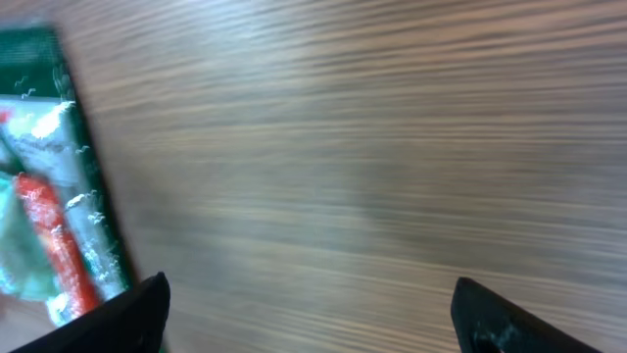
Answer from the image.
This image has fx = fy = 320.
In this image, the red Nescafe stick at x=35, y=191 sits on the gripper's left.
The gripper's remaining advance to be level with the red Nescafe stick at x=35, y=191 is 112 millimeters.
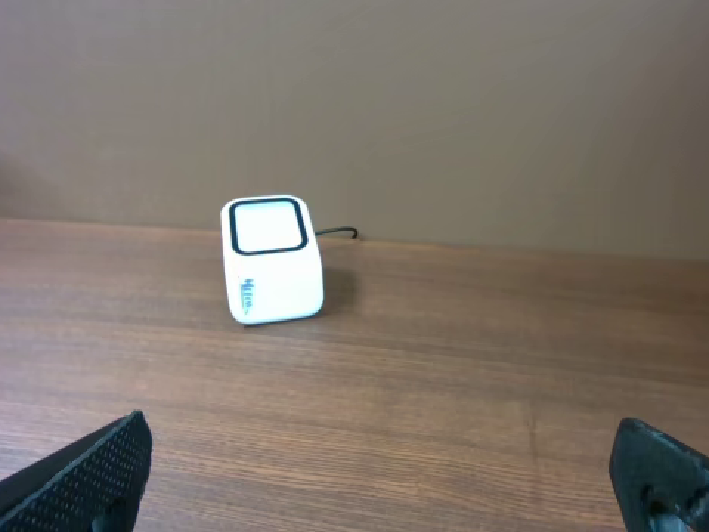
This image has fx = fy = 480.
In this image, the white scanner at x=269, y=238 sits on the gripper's left.
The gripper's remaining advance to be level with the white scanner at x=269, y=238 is 365 millimeters.
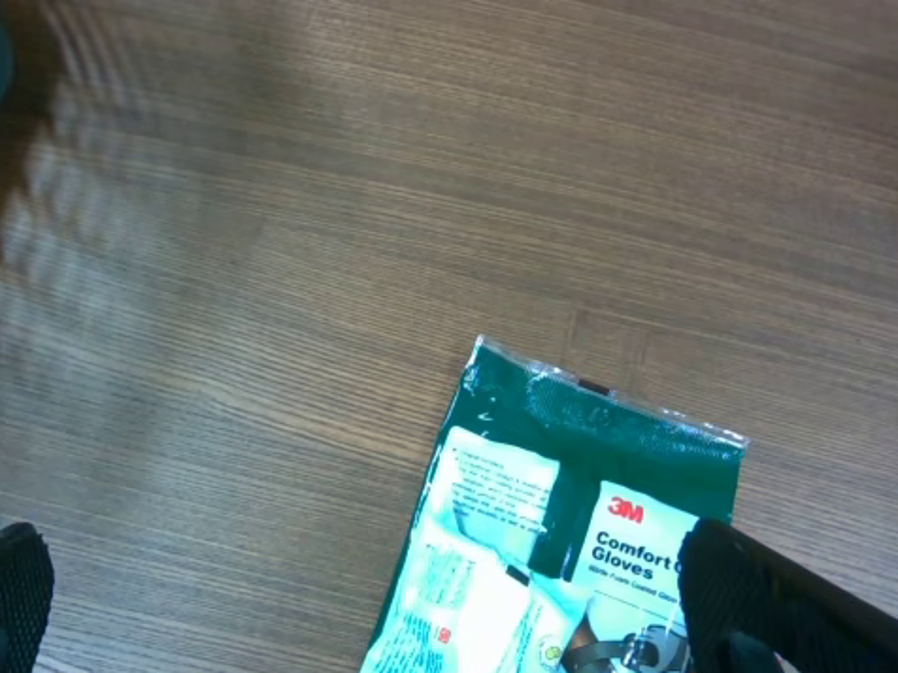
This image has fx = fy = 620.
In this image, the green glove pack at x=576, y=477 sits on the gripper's right.
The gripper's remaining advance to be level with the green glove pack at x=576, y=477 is 150 millimeters.
